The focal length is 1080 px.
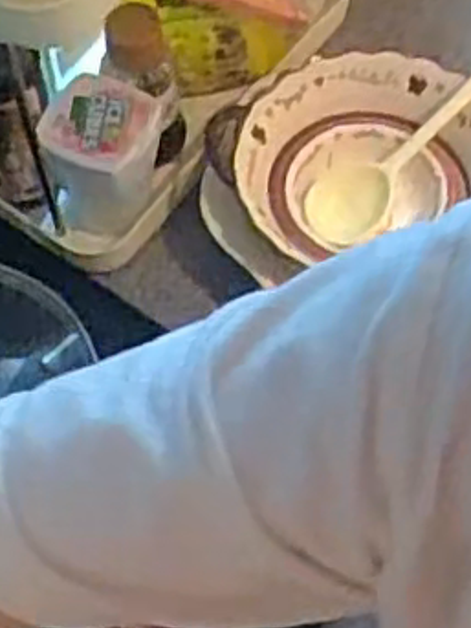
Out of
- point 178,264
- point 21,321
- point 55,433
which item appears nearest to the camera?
point 55,433

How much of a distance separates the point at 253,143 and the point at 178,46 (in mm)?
86

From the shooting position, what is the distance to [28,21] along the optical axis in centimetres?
49.9

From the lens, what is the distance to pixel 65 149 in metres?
0.624

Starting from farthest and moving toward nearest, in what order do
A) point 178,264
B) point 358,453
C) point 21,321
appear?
point 178,264, point 21,321, point 358,453

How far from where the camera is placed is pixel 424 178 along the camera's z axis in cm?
65.8

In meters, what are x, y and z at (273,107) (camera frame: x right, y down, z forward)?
(0.023, -0.124, 0.672)

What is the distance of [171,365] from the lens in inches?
11.13

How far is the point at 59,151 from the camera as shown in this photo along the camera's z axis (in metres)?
0.624

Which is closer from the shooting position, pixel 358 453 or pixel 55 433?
pixel 358 453

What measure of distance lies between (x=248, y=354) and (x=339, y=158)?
419 millimetres

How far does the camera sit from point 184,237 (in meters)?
0.697

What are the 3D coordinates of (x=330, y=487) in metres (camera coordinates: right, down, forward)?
(0.022, 0.041, 0.253)

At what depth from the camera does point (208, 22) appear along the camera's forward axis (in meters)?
0.683

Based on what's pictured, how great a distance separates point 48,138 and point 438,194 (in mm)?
231

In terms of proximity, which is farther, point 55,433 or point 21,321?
point 21,321

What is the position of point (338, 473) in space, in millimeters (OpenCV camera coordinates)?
(24, 37, 251)

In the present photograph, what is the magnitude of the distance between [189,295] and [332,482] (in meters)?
0.447

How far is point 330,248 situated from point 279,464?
398mm

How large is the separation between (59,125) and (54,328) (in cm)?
11.7

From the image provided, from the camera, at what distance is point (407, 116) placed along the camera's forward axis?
679 mm

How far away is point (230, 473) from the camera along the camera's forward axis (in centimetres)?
25.7
